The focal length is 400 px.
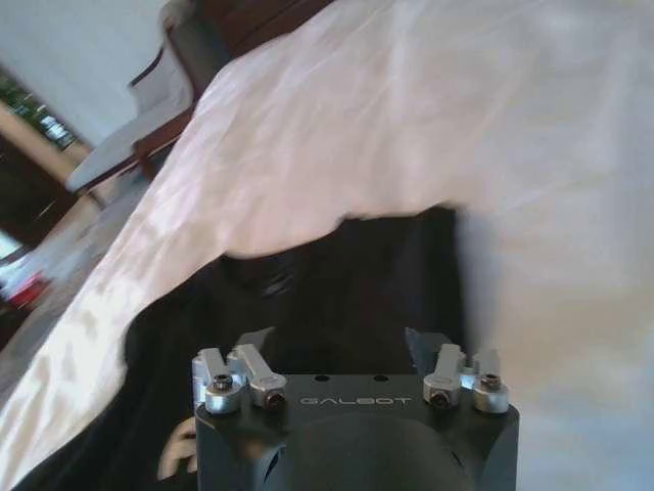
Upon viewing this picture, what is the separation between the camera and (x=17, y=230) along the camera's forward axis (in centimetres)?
402.5

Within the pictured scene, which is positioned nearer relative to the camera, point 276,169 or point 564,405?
point 564,405

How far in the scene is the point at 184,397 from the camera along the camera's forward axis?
15.05 inches

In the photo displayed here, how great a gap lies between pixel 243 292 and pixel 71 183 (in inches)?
143.62

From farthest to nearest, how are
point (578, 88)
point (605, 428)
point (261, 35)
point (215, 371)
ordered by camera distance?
point (261, 35)
point (578, 88)
point (605, 428)
point (215, 371)

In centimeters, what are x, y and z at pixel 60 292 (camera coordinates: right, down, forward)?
(-182.5, 29.9, 276.8)

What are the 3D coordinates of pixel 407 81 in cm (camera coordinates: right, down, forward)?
(12.0, -23.7, 56.2)

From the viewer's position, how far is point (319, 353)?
34.0 cm

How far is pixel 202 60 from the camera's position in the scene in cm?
278.7

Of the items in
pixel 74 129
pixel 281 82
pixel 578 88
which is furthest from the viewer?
pixel 74 129

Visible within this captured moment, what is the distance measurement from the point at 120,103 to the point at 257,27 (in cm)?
177.5

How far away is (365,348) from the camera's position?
320mm

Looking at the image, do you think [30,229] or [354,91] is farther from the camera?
[30,229]

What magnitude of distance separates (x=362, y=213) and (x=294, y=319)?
13.6 cm

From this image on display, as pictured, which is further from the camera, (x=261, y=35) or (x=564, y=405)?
(x=261, y=35)

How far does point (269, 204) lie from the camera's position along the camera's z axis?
1.821 feet

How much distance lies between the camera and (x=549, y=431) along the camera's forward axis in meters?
0.214

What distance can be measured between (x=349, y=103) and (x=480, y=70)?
20.8 centimetres

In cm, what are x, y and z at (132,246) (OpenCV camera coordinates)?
(-36.0, -0.6, 75.5)

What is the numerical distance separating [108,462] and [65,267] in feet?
10.762

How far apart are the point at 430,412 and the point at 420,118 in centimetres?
43.0

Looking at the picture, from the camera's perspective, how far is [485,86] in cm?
45.4

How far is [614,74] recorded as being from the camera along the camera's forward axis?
0.363 metres
